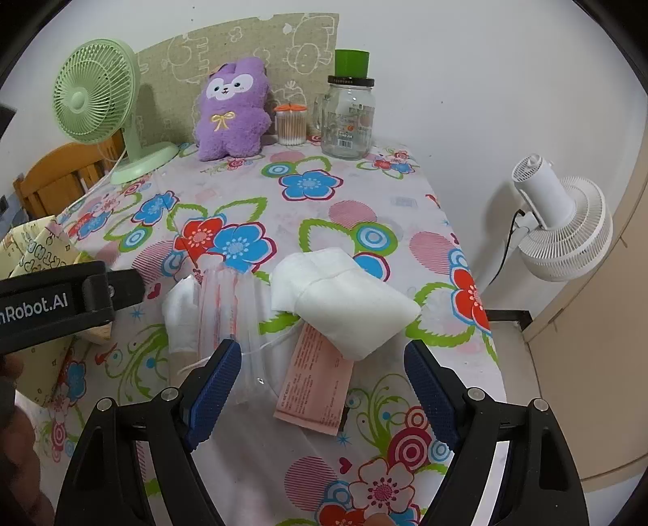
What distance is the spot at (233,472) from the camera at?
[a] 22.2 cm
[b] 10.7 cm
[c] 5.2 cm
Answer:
[b]
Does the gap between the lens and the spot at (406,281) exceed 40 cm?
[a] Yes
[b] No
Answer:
[b]
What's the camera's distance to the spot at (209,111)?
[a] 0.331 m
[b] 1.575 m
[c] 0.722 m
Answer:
[a]
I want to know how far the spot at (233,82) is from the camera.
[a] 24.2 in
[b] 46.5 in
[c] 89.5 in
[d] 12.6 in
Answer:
[d]
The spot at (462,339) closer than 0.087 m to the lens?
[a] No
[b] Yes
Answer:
[a]
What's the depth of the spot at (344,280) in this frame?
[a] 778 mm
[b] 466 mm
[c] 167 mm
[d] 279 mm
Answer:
[c]
